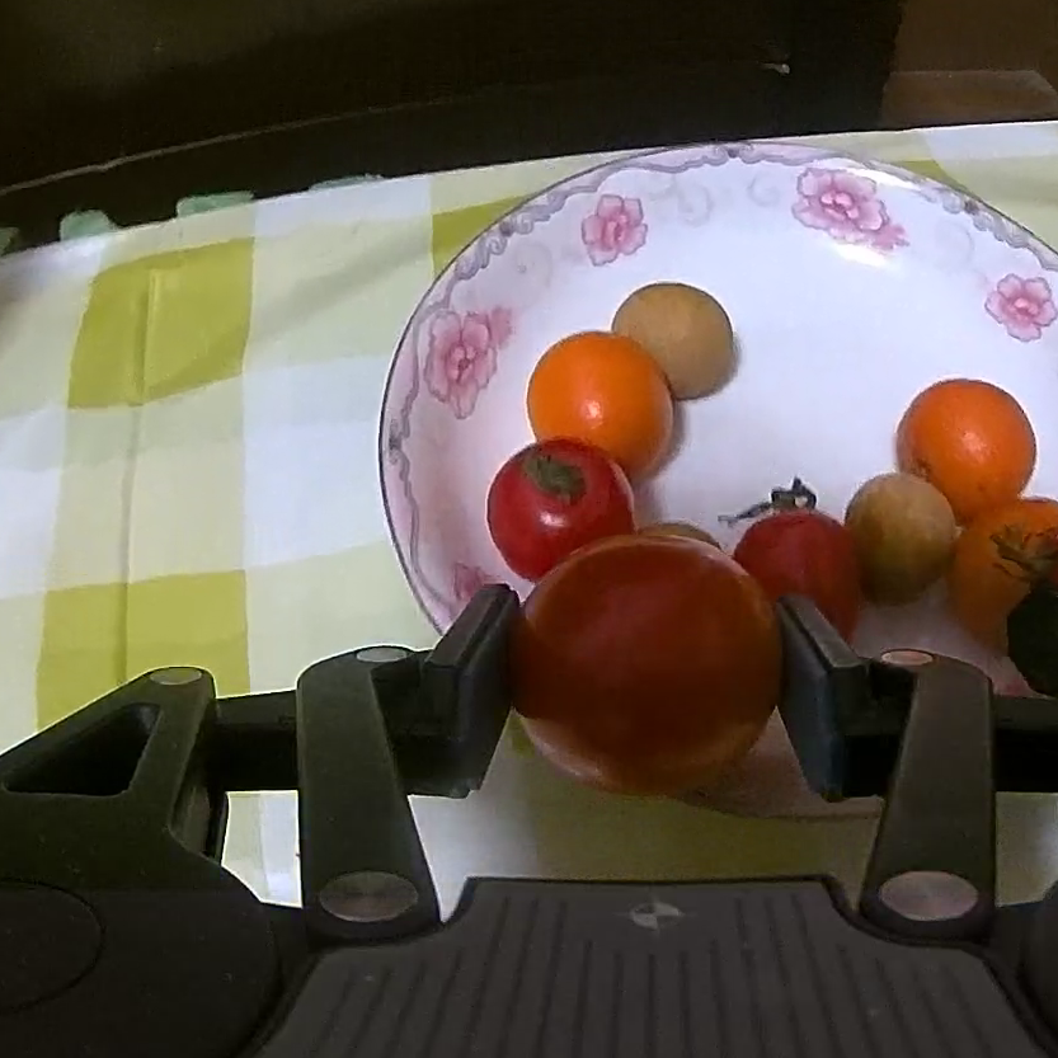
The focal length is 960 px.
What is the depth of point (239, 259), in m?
0.266
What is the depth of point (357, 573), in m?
0.211
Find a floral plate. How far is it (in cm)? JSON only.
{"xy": [531, 271], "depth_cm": 24.1}
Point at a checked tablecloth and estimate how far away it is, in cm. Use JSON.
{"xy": [23, 429], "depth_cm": 22.6}
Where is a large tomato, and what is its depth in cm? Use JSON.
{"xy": [648, 658], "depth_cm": 12.5}
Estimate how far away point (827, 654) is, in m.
0.117
